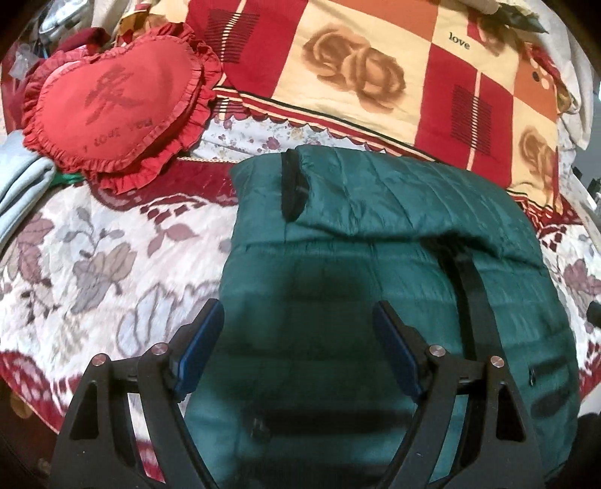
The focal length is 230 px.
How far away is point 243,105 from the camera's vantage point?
343 millimetres

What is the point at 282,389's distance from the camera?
128 millimetres

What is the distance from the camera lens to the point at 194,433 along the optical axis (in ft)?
0.337

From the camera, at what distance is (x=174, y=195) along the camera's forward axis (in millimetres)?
340

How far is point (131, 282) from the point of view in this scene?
0.707 feet

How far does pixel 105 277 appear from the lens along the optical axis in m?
0.221

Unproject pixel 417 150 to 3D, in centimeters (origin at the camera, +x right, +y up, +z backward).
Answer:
(22.0, 17.7, -36.0)

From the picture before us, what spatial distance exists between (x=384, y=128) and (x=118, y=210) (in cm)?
48.6

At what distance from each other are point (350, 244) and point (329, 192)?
2.05 inches

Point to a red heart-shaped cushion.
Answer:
(113,98)

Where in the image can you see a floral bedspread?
(94,256)

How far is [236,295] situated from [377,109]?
38.3 cm

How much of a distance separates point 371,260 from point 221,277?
0.457 feet

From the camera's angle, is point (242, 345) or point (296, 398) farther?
point (242, 345)

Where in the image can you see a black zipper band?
(293,184)

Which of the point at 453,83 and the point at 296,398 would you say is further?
the point at 453,83

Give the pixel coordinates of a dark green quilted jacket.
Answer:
[394,241]

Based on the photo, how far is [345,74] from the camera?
332mm

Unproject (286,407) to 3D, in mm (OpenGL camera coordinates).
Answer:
(-7, -101, -120)

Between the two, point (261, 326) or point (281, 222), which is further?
point (281, 222)

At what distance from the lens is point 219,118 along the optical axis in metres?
0.369
